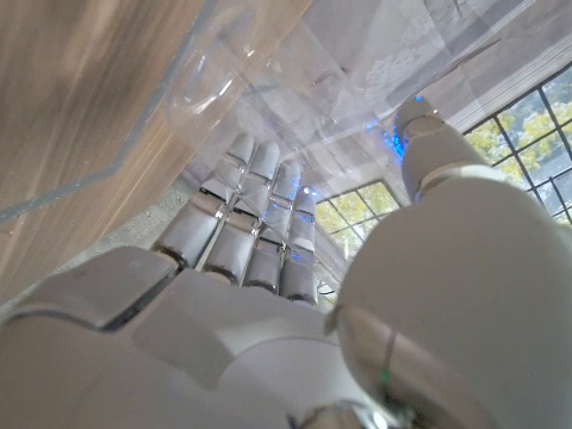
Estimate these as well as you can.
> Distance of the point at (24, 142) from the lens in cm?
16.2 centimeters
> depth from camera for the point at (45, 172)
(Unit: cm)
19.9 centimeters
> How far away does the point at (55, 78) sit from the point where this was shot in cm?
14.6 centimeters
